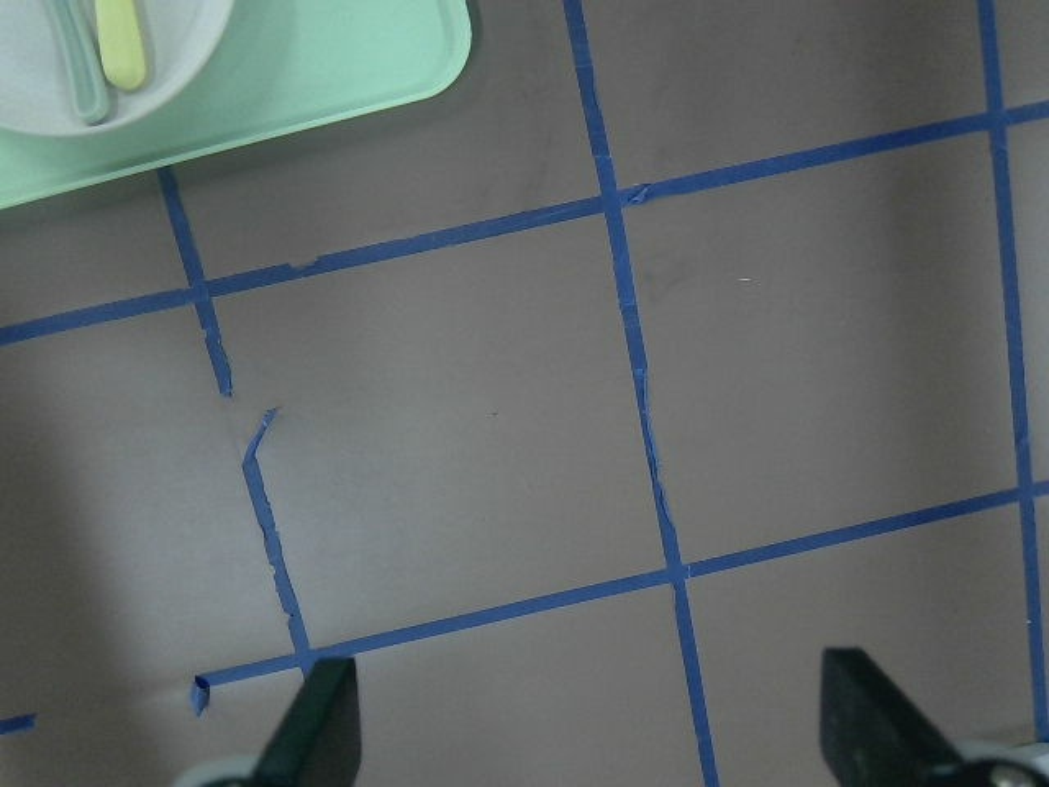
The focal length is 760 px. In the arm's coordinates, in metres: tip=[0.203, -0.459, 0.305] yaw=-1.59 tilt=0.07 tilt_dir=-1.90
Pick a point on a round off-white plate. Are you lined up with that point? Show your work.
Round off-white plate: pixel (181, 28)
Where the gripper would land: (517, 427)
Offset right in the picture ≈ -0.176 m
Offset up in the picture ≈ 0.228 m
Picture right, in the arm's axes = (cos(yaw), sin(yaw)) = (cos(-1.59), sin(-1.59)) = (-0.019, -1.000)
Picture up, in the arm's axes = (-sin(yaw), cos(yaw)) = (1.000, -0.019)
Move = offset right × picture right + offset up × picture up = -0.176 × (-0.019, -1.000) + 0.228 × (1.000, -0.019) = (0.231, 0.172) m
New position = tip + move = (0.203, -0.459) + (0.231, 0.172) = (0.434, -0.287) m
Distance to move = √(0.231² + 0.172²) = 0.288 m
Lined up (within 0.02 m)? 0.288 ≥ 0.02, so no
